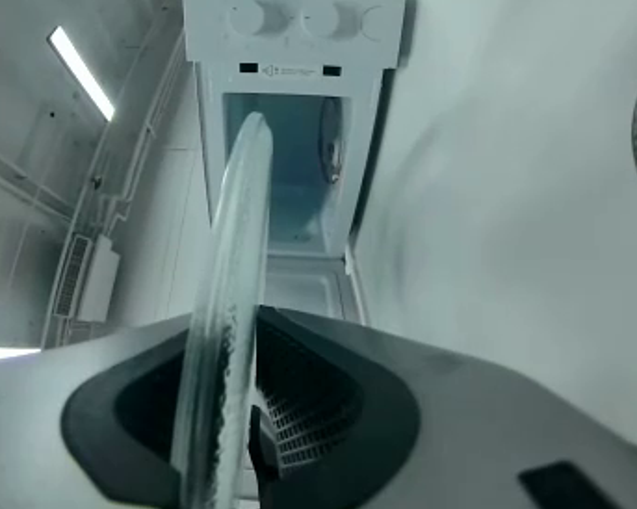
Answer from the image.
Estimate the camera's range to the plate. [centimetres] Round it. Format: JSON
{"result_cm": 9}
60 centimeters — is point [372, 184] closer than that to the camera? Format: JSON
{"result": true}
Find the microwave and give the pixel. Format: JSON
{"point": [290, 73]}
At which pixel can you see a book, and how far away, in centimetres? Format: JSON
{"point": null, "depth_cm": null}
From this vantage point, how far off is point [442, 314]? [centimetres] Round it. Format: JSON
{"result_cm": 26}
